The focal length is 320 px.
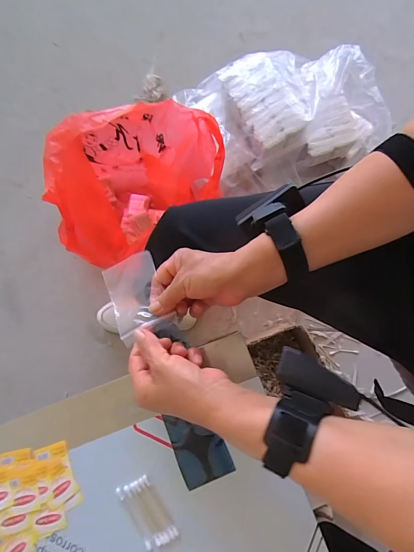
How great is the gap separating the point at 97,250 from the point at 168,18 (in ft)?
2.839

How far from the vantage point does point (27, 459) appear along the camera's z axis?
372 millimetres

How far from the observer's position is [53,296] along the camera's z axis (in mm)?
869

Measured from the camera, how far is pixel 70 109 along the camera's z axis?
102.3 cm

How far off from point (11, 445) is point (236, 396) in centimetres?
29.4

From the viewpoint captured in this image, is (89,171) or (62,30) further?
(62,30)

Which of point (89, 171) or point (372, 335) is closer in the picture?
point (372, 335)

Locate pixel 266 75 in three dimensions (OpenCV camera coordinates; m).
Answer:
(0.129, -0.438, 0.690)

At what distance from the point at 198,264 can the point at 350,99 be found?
0.680 m

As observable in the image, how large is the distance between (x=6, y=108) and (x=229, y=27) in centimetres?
77.9

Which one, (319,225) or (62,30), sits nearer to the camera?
(319,225)

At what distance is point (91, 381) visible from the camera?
31.98 inches

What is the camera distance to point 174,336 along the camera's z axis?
0.395 meters

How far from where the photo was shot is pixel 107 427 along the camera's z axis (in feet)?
1.245

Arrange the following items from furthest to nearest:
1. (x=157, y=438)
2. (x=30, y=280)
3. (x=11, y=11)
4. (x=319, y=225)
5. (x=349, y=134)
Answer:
(x=11, y=11), (x=30, y=280), (x=349, y=134), (x=157, y=438), (x=319, y=225)

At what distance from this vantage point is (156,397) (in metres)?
0.286

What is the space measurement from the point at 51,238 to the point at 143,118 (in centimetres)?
42.9

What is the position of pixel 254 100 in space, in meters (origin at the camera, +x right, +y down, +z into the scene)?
(0.104, -0.384, 0.691)

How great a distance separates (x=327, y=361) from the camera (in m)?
0.814

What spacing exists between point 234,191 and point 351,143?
0.307 m

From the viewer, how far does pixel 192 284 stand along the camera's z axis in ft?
1.050

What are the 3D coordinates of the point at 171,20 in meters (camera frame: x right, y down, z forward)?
(-0.120, -0.852, 1.054)

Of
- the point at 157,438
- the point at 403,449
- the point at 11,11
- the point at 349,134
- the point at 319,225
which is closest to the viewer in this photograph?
the point at 403,449
